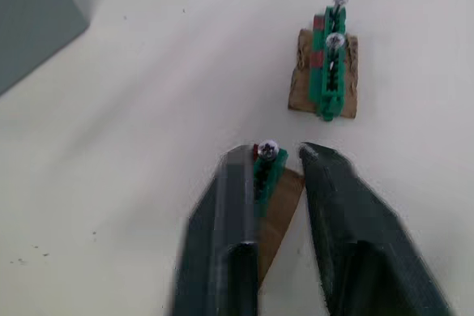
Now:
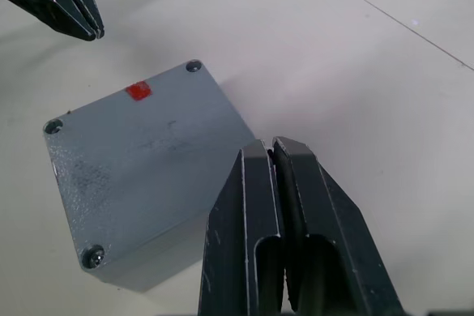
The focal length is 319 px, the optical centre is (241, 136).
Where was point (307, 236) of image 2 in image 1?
on the gripper
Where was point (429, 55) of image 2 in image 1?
out of view
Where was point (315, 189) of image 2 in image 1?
on the gripper
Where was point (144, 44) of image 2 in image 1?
out of view
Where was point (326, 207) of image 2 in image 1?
on the gripper
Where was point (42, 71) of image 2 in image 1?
out of view
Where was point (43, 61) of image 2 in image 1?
out of view
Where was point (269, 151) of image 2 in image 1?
on the gripper
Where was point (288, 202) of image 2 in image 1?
on the gripper
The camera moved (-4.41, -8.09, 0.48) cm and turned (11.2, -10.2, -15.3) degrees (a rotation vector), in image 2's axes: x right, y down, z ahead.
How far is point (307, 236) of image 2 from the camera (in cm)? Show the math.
In image 1: it moves with the camera, so can't triangulate
Depth by eye ≈ 6.0 cm
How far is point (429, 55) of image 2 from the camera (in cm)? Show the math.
In image 1: out of view, so can't triangulate
Depth by eye ≈ 21.8 cm
